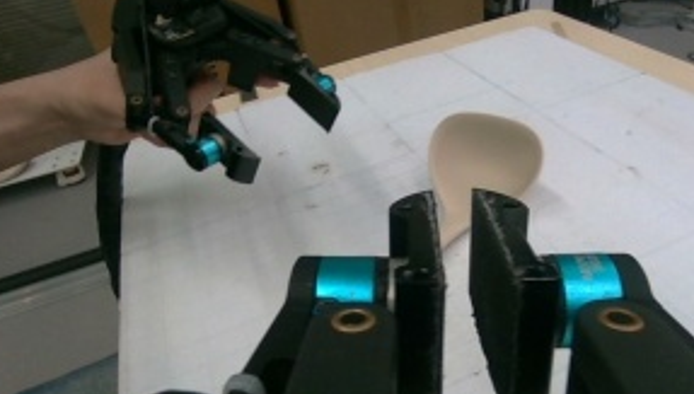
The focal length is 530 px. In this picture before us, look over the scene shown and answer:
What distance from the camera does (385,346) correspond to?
0.059 m

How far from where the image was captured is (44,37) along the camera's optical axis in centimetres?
252.6

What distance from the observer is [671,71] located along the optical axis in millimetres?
532

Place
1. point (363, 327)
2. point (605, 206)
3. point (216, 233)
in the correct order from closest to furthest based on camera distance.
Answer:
1. point (363, 327)
2. point (605, 206)
3. point (216, 233)

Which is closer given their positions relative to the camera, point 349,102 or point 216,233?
point 216,233

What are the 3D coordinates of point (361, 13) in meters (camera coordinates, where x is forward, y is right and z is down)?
(1.939, 0.058, -0.667)

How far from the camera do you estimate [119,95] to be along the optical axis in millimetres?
355

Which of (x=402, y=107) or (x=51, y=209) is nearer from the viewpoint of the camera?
(x=402, y=107)

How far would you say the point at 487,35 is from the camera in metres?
0.699

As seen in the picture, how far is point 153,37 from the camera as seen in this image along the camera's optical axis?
1.036 ft

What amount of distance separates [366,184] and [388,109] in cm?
13.2

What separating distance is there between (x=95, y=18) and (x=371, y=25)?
909 mm

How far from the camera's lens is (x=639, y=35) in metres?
2.205

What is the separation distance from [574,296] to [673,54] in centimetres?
239.6

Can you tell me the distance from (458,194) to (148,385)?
0.764 feet

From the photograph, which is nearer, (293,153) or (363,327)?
(363,327)

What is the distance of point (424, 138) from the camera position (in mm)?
471

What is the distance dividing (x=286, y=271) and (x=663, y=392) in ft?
1.059

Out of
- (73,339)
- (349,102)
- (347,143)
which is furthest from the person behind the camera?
(73,339)

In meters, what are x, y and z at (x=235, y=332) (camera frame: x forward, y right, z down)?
(0.325, -0.067, 0.083)

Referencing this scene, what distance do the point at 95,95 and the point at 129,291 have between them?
13.3 cm

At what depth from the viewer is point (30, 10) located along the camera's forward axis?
2455mm

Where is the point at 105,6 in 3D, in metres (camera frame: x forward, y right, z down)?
(1.744, -0.750, -0.597)
